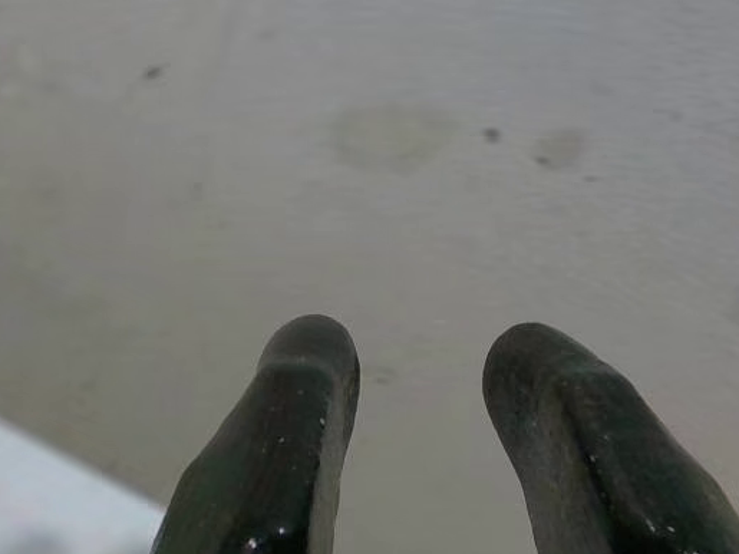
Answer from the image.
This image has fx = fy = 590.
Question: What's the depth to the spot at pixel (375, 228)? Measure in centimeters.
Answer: 38.1 cm

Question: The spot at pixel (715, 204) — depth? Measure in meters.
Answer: 0.309 m

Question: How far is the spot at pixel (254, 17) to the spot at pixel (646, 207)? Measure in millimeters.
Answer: 256 mm

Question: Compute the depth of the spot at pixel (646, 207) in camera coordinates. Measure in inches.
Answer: 12.7 in

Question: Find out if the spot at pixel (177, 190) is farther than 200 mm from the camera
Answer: yes

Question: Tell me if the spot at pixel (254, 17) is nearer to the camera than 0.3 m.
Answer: no

